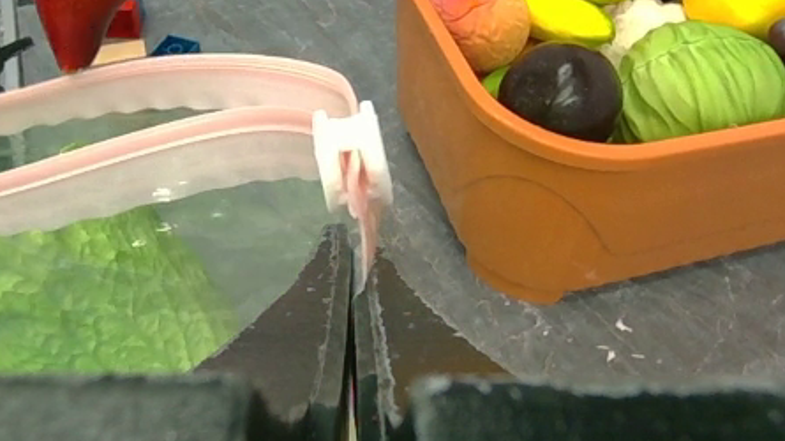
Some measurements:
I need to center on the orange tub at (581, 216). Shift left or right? Right.
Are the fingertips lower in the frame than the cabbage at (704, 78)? Yes.
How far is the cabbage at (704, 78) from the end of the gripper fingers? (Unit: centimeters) 30.6 centimeters.
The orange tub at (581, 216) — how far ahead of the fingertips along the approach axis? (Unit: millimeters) 158 millimeters.
